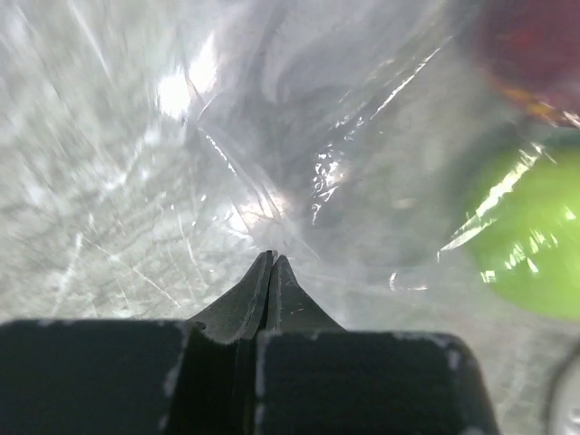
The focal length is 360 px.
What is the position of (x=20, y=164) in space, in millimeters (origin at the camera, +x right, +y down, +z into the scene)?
(-133, -28, 174)

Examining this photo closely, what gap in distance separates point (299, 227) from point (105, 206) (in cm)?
10.4

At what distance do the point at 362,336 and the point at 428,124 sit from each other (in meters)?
0.162

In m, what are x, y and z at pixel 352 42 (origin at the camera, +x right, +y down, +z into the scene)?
(0.028, -0.077, 0.153)

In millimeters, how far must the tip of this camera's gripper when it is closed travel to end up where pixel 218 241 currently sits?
60

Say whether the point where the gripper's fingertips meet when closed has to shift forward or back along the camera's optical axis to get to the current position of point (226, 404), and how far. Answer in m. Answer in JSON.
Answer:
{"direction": "back", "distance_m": 0.093}

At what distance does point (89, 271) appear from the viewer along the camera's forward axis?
206 mm

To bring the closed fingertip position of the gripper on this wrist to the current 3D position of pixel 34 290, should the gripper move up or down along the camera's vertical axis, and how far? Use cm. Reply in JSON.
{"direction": "down", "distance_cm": 2.5}

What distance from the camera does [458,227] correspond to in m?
0.199

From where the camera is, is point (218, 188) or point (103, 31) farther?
point (218, 188)

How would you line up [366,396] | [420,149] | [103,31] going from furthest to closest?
[420,149] → [103,31] → [366,396]

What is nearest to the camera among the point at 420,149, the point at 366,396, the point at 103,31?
the point at 366,396

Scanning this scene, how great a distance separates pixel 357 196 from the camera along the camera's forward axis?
0.618ft

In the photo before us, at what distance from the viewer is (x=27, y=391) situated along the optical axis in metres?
0.030

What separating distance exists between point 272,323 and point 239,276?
13.3cm

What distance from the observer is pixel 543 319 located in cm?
23.6

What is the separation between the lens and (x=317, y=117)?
16.8 centimetres

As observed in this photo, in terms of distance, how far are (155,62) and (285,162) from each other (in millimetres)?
74

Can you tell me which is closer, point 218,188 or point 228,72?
point 228,72

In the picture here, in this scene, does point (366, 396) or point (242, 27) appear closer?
point (366, 396)

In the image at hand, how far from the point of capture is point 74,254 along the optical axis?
200mm

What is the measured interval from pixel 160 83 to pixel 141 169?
0.144 ft

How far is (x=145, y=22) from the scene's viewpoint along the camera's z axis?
147mm

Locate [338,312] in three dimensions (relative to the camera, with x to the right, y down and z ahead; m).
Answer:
(0.032, 0.059, 0.227)

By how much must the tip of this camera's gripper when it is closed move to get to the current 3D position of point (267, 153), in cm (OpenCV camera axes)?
(-0.5, -5.0, 2.7)

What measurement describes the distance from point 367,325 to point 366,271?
0.147 ft

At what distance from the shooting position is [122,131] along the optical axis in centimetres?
16.8
